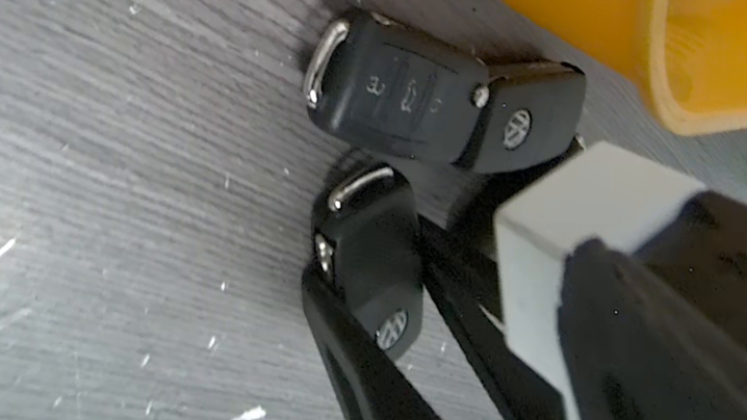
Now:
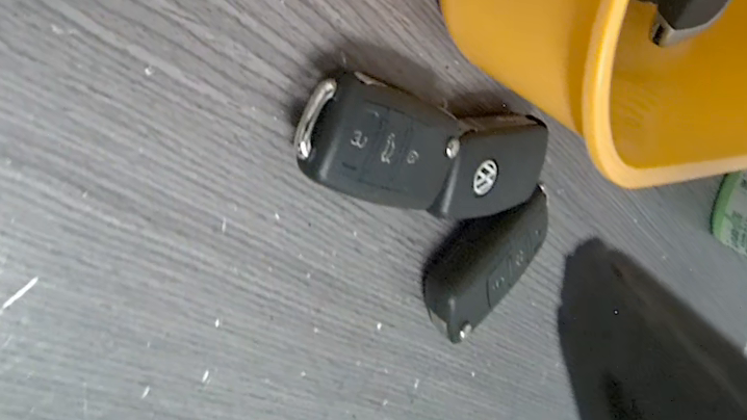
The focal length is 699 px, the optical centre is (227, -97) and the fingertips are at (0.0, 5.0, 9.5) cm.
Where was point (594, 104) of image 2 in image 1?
[648, 42]
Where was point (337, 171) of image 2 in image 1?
[352, 121]
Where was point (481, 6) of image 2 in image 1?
out of view
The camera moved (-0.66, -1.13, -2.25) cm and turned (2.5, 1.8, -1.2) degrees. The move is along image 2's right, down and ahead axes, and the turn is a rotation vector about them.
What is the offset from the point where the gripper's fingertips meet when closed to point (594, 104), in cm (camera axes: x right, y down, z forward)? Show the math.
Same point in image 1: (648, 42)
Lens distortion: small, but non-square pixels can throw off triangulation
Depth ≈ 17.5 cm
Right of the camera ≈ 9.2 cm
Down from the camera ≈ 4.7 cm
Offset = (right, down, depth) - fingertips = (9.2, 4.7, 17.5) - (0.0, 5.0, 9.5) = (9.2, -0.3, 8.0) cm
Is that point where the fingertips would close? no
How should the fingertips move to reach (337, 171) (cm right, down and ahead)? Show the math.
Same point in image 1: (352, 121)
Lens distortion: small, but non-square pixels can throw off triangulation
Depth ≈ 20.4 cm
Right of the camera ≈ 3.2 cm
Down from the camera ≈ 7.3 cm
Offset = (right, down, depth) - fingertips = (3.2, 7.3, 20.4) - (0.0, 5.0, 9.5) = (3.2, 2.3, 10.9) cm
Is that point where the fingertips would close? no
